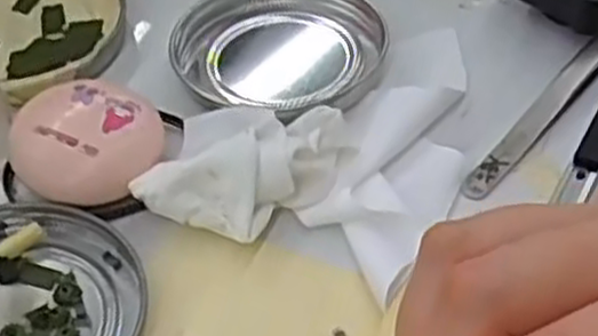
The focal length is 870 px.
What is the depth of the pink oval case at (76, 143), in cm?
28.9
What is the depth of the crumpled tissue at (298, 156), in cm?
30.2
